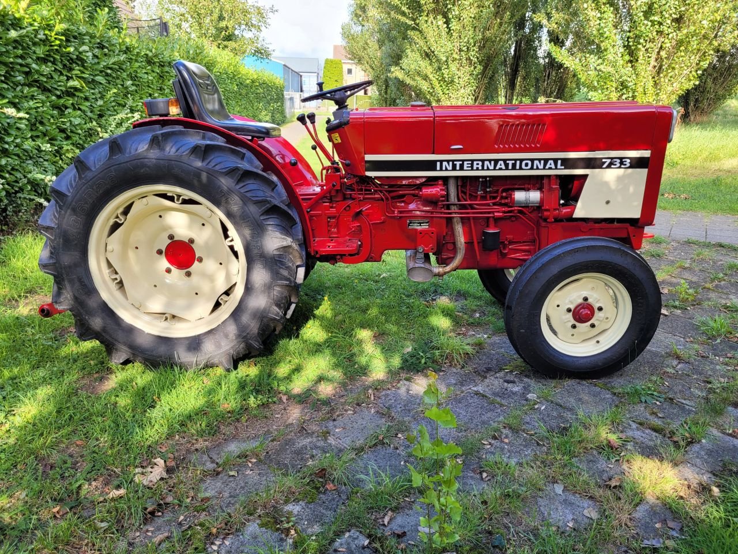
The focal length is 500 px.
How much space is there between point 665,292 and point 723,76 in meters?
13.4

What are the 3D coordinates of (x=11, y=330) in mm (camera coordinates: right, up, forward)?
(-2326, -347, 3223)

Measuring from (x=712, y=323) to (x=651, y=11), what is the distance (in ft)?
26.2

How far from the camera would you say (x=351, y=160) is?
2873 mm

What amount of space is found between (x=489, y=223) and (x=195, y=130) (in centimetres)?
182

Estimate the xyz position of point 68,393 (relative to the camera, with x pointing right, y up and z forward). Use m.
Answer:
(-1.58, -0.61, 2.60)

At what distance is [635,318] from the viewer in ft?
8.75

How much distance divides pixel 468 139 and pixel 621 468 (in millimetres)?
1781

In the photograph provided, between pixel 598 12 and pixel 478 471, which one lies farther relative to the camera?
pixel 598 12

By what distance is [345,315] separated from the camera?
11.7 ft

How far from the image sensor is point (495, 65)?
512 inches

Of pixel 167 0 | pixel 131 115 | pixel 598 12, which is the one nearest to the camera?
pixel 131 115

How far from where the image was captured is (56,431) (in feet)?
7.63

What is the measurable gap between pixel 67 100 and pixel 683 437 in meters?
6.04

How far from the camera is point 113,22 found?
8.52 metres

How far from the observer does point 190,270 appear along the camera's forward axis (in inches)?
111

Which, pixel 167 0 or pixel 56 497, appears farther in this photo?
pixel 167 0

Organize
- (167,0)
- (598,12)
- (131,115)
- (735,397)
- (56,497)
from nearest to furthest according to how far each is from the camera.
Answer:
(56,497), (735,397), (131,115), (598,12), (167,0)

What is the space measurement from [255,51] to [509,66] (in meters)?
17.5

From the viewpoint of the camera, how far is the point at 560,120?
2.70 meters

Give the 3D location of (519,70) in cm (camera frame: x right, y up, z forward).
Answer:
(427, 585, 1404)

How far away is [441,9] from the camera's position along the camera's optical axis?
1212 cm
